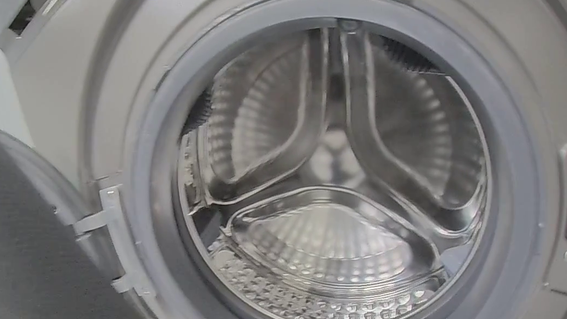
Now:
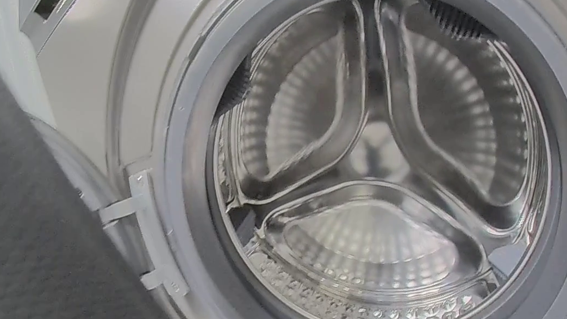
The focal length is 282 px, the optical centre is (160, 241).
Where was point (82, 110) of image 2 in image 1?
[56, 125]
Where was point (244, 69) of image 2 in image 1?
[207, 95]
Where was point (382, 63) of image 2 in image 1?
[343, 72]
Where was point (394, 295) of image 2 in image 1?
[353, 288]
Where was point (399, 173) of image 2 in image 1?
[356, 178]
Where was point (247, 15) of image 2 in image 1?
[209, 51]
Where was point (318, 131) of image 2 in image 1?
[282, 136]
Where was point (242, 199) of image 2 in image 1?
[209, 200]
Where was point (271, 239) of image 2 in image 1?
[237, 238]
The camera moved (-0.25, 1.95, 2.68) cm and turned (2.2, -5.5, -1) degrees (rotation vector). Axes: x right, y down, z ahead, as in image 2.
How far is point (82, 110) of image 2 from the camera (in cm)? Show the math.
Same point in image 1: (56, 125)
Lens distortion: too large to triangulate
Depth: about 28.5 cm
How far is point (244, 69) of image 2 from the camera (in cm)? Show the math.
Same point in image 1: (207, 95)
Lens distortion: too large to triangulate
Depth: about 21.0 cm
